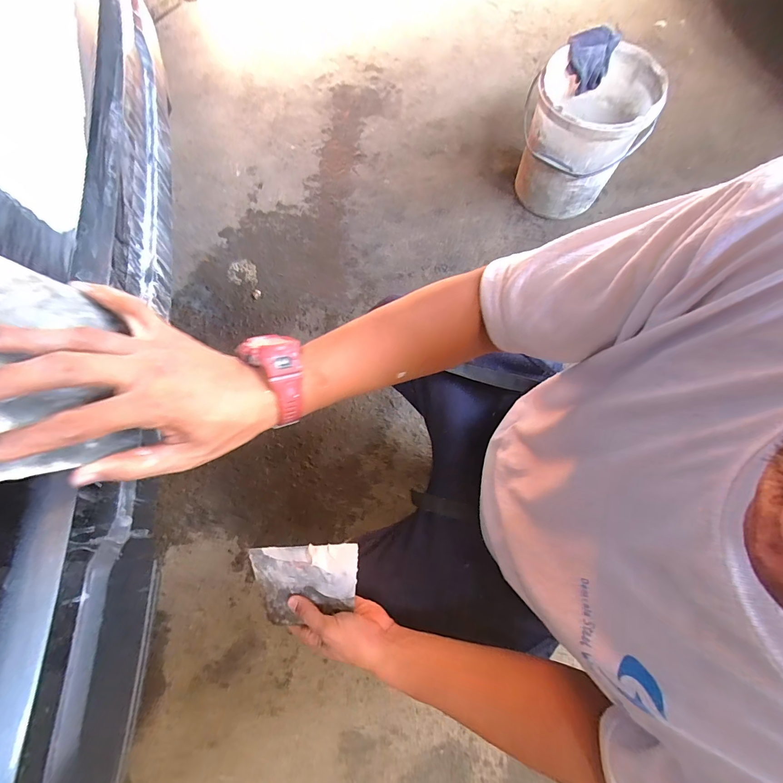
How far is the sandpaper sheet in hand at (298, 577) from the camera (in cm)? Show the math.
Edges: (248, 558), (358, 558)
Actual size ≈ 14.0 cm
Size in pixels = 358 − 248 = 110 px
Focal length ≈ 360 px
Depth = focal length × actual size / size in pixels = 360 × 14.0 / 110 = 45.8 cm
